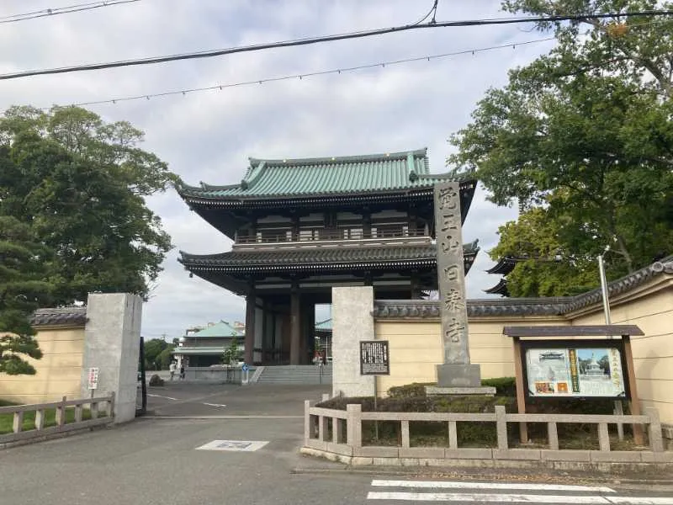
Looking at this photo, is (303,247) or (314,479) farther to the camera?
(303,247)

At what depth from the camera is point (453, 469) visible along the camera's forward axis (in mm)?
7480

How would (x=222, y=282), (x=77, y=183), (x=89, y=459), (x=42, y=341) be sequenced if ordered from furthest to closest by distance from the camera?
(x=222, y=282) → (x=77, y=183) → (x=42, y=341) → (x=89, y=459)

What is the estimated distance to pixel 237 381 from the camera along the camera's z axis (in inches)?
1037

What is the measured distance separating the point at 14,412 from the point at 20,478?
3.57 meters

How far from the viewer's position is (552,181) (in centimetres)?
1323

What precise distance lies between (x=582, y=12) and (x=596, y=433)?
11.4 metres

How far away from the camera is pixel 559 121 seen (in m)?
12.1

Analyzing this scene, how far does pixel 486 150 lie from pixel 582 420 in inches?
457

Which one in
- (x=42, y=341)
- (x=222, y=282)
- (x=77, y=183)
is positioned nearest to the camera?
(x=42, y=341)

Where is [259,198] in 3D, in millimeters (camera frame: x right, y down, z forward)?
(-4344, -3062, 26547)

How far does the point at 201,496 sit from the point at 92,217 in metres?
21.2

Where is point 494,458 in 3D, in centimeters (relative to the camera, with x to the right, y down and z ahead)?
(254, 331, 757)

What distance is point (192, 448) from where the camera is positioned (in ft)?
30.5

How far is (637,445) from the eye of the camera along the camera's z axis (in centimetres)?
791

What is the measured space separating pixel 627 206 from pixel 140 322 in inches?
581

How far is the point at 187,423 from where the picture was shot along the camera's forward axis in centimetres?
1272

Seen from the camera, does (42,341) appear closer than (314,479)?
No

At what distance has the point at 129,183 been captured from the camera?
26547 millimetres

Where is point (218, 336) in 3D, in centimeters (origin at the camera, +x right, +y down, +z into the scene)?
(-1272, 901, 5062)

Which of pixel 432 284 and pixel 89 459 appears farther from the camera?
pixel 432 284

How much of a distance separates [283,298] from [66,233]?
12279mm

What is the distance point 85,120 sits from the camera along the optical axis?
83.6 ft
